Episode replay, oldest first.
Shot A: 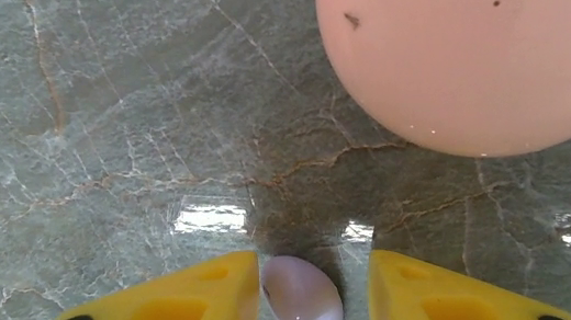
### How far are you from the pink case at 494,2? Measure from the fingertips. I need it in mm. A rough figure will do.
67

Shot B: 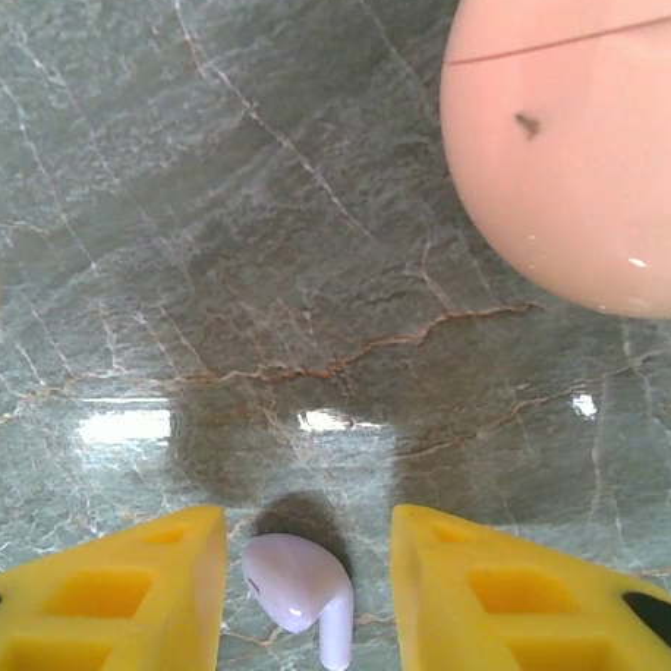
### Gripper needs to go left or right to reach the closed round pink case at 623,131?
right

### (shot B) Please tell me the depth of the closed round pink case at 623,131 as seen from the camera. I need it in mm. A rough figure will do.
51

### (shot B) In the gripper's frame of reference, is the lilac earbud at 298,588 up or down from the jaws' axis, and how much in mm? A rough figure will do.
down by 10

